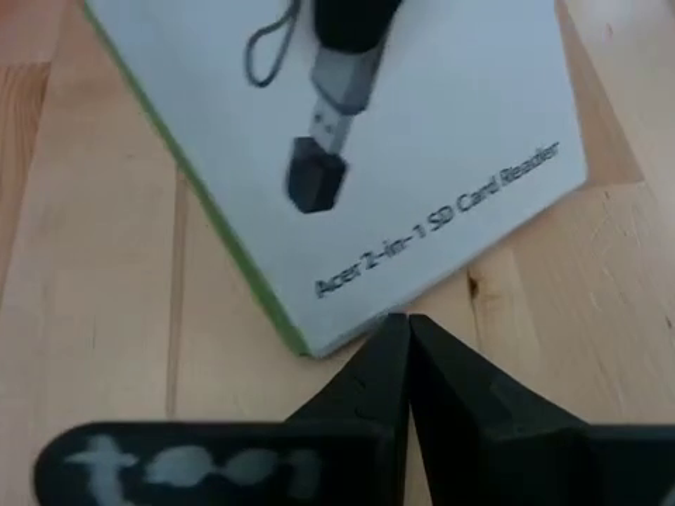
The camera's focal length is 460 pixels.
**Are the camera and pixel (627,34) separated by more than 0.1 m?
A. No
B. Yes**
B

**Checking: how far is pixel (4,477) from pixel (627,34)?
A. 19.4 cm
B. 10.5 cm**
A

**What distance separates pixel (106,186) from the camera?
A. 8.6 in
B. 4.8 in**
B

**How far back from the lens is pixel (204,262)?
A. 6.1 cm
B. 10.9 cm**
B

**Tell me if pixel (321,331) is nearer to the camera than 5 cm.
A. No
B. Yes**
A

